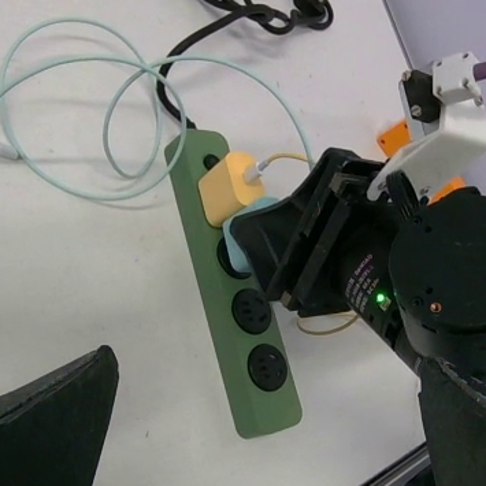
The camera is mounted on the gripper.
Viewing the camera frame correctly, on which side of the gripper is the yellow plug at (225, 192), right or left?
left
If the image is revealed gradually from the bottom up, which of the yellow plug at (225, 192) or the green power strip at (252, 360) appears last?
the yellow plug
If paint floods the photo upward from the bottom, does the green power strip at (252, 360) stay clear of it longer than the yellow plug at (225, 192)?
no
